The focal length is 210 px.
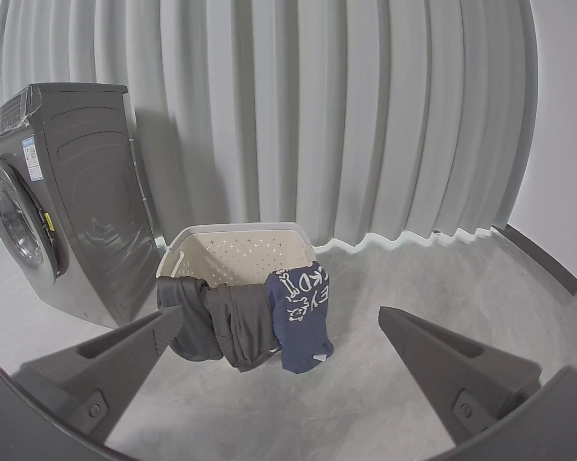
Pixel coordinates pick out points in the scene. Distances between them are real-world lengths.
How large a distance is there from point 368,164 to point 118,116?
102.2 cm

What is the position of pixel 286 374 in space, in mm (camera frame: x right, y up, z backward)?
(-1, -435, -573)

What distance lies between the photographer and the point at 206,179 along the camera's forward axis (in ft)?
3.030

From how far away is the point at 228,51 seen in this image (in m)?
0.601

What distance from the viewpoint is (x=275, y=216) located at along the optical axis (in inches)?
39.33

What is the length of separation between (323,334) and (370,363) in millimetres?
267

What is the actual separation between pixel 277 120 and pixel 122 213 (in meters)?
0.684

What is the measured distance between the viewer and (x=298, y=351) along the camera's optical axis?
0.461 metres

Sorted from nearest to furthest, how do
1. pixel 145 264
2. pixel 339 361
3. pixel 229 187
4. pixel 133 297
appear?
pixel 339 361 → pixel 133 297 → pixel 145 264 → pixel 229 187

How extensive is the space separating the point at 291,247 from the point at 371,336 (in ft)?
1.391

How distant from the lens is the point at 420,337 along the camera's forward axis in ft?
0.250

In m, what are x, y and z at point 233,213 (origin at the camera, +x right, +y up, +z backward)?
(-0.269, 0.083, -1.005)

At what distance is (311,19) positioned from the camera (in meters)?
0.582

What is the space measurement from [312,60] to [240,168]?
0.546m

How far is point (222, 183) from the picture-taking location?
956 millimetres

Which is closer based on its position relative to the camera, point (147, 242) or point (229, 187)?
point (147, 242)

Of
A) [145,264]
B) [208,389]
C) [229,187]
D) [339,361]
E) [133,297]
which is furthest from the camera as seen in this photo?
[229,187]

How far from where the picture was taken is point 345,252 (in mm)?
1104

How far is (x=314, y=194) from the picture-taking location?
973mm

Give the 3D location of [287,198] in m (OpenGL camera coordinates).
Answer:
(-0.003, 0.149, -0.975)

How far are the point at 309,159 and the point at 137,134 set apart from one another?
79.1cm

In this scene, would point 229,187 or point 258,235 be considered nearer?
point 258,235
